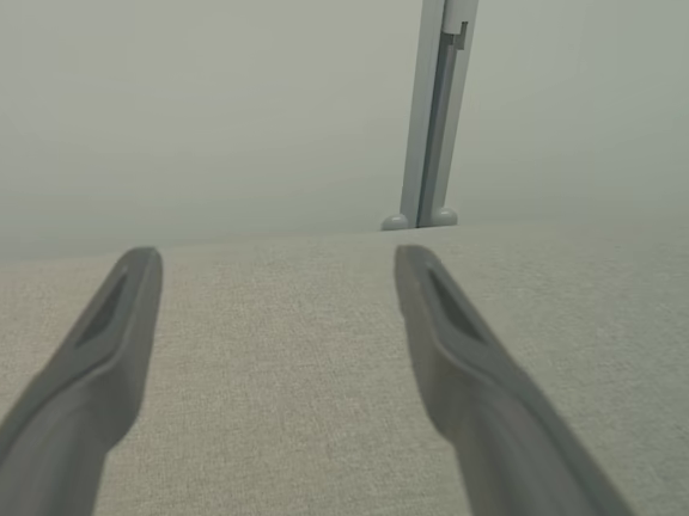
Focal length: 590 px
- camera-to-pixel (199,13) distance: 63.3 cm
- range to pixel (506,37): 75.3 cm
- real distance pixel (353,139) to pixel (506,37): 23.3 cm
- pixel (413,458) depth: 29.4 cm
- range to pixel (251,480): 27.7 cm
